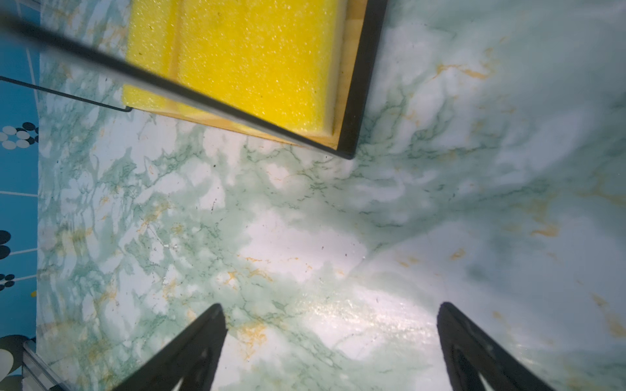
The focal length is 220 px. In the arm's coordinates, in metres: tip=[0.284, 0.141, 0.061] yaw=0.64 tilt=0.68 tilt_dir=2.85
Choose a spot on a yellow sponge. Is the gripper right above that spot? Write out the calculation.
Yellow sponge: pixel (255, 53)
Where the gripper would land: (363, 278)
Offset right in the image ~ -0.058 m
Offset up in the image ~ 0.136 m
Image right, in the arm's axes = (cos(yaw), sin(yaw)) = (cos(0.64), sin(0.64)) = (0.802, 0.597)
Image up, in the arm's axes = (-sin(yaw), cos(yaw)) = (-0.597, 0.802)
Move = offset right * image right + offset up * image up = -0.058 * (0.802, 0.597) + 0.136 * (-0.597, 0.802) = (-0.128, 0.074) m
Goal = tip + move = (0.284, 0.141) + (-0.128, 0.074) = (0.156, 0.215) m
Length of the move = sqrt((-0.128)**2 + 0.074**2) = 0.148 m
Lined up (within 0.02 m)? 0.148 >= 0.02, so no
